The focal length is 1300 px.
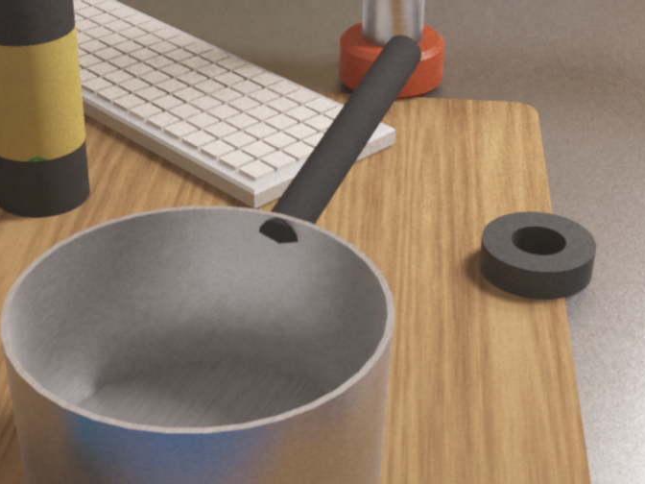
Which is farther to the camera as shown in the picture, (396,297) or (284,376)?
(396,297)

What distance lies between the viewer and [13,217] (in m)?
0.805

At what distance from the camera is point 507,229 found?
0.768 m

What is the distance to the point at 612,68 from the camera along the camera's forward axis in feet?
3.315

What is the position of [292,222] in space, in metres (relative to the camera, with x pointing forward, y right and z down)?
(0.625, -0.015, -0.009)

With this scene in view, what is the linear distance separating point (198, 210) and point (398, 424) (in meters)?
0.145

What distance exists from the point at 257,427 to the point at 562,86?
1.833 ft

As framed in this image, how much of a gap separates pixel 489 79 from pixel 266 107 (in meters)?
0.189

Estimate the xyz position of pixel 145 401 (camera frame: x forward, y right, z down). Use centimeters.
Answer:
(64.9, -8.9, 8.0)

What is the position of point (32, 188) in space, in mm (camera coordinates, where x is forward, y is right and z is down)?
(794, -178, -33)

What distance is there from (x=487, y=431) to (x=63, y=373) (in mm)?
210

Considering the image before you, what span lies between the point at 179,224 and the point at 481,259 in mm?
207

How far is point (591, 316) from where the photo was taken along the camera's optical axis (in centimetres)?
72.7

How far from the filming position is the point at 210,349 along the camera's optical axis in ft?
2.214

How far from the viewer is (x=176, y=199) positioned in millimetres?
828

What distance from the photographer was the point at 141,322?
2.151 ft

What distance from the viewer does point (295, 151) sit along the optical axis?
0.849 metres

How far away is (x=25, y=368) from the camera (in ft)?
1.929

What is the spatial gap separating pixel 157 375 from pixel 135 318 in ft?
0.115
